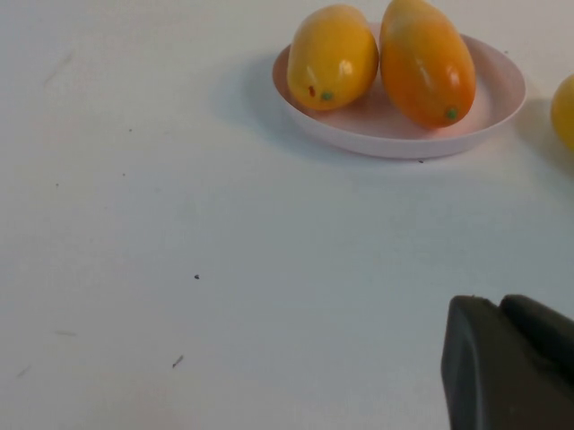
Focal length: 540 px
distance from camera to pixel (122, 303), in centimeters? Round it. 27 cm
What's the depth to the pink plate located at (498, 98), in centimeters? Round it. 40 cm
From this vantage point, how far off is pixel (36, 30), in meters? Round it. 0.52 m
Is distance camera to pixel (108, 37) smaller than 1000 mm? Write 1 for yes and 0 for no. 1
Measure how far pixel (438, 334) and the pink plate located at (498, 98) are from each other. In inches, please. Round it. 9 in
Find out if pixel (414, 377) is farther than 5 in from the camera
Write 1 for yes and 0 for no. 1
